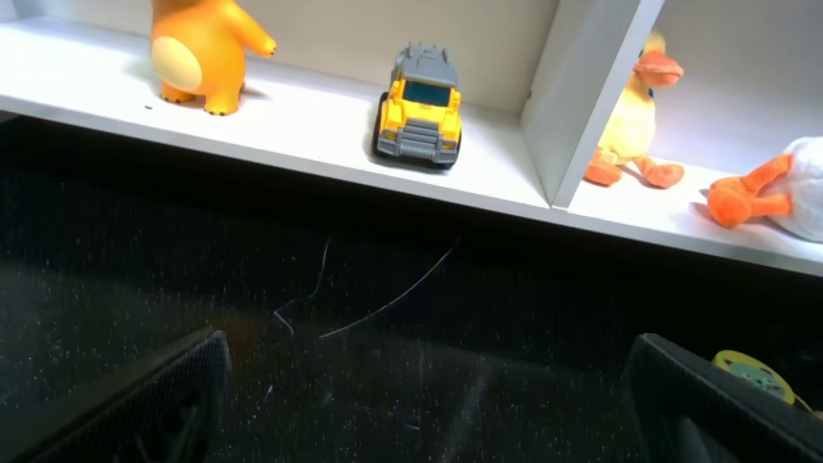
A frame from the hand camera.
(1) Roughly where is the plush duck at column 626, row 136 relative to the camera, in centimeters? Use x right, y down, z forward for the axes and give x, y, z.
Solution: (19.0, -8.1, 35.1)
